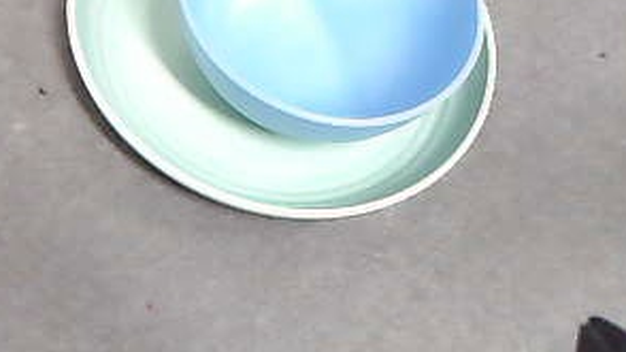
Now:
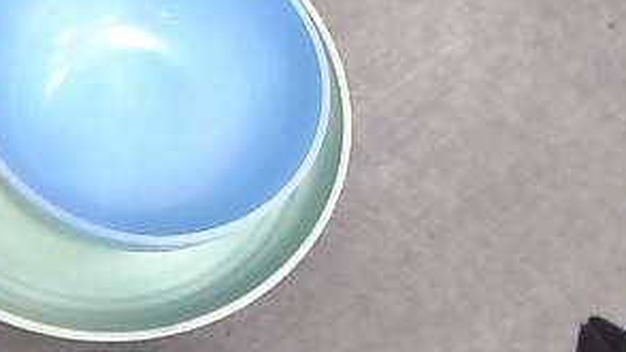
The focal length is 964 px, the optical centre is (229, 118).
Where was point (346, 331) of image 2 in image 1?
out of view
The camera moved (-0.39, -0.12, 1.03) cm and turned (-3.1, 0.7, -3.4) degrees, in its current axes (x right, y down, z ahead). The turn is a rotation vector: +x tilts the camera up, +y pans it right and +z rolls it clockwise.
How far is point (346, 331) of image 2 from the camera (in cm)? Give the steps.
Match in image 1: out of view, so can't triangulate
Depth: about 38.7 cm
